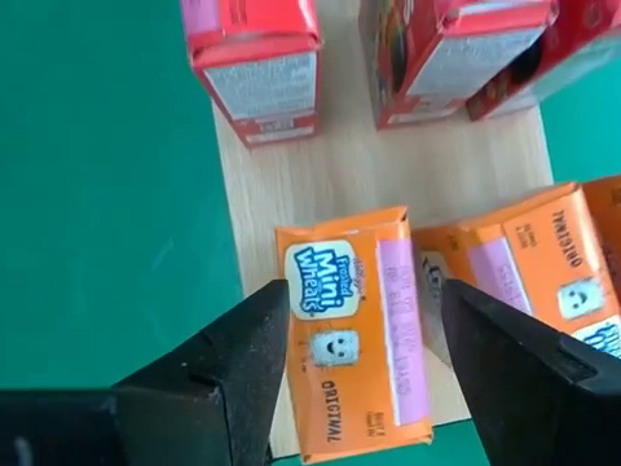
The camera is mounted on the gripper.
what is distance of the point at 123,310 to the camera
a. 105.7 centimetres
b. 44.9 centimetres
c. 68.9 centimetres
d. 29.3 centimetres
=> d
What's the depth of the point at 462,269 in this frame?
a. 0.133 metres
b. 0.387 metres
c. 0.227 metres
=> a
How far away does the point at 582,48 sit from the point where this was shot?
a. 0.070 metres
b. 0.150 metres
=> b
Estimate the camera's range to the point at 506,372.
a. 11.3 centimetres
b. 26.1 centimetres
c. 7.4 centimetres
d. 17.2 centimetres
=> c
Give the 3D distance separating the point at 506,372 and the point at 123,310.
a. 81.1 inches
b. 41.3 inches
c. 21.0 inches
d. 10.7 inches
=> d
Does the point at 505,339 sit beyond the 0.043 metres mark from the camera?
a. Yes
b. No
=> a
